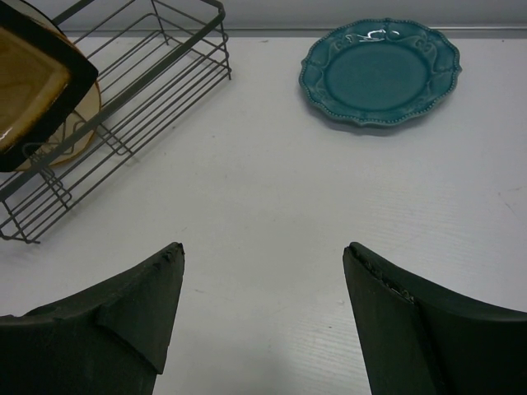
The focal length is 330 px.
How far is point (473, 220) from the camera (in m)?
0.324
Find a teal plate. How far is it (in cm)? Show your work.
Pixel: (379, 72)
Opposite edges: (301, 67), (457, 77)
Span in the image = sqrt((457 - 301)**2 + (77 - 67)**2) = 156 px
Physical span ~ 19.6 cm
Depth = focal length * physical span / span in the image = 330 * 19.6 / 156 = 41.5 cm
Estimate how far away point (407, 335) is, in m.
0.083
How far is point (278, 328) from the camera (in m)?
0.312
